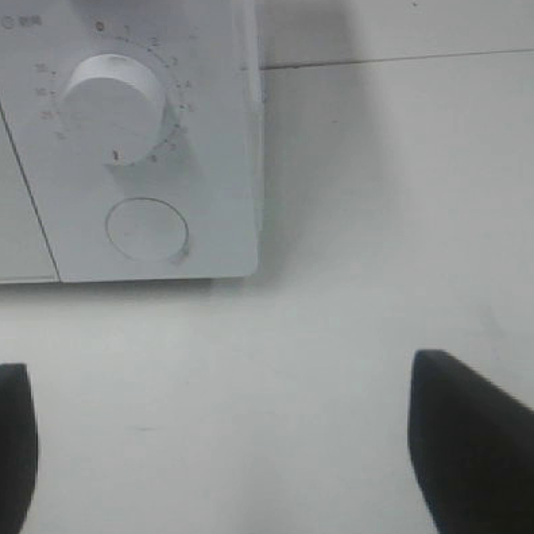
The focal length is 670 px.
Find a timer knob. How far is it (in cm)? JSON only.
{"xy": [112, 97], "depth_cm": 23.5}
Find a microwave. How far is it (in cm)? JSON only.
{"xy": [16, 104], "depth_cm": 25.8}
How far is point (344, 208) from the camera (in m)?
0.376
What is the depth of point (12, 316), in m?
0.319
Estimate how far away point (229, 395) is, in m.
0.276
